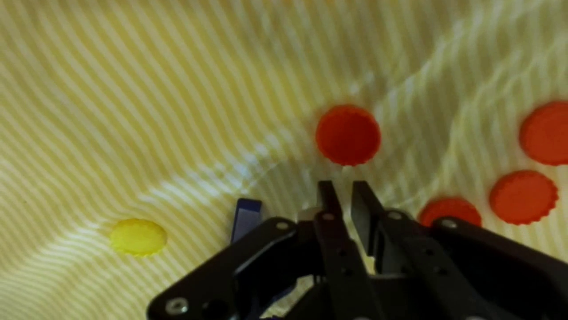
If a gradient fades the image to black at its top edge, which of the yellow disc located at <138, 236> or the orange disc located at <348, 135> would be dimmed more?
the orange disc
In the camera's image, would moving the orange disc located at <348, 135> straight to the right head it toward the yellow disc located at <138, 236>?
no
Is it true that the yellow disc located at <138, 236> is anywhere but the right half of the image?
yes
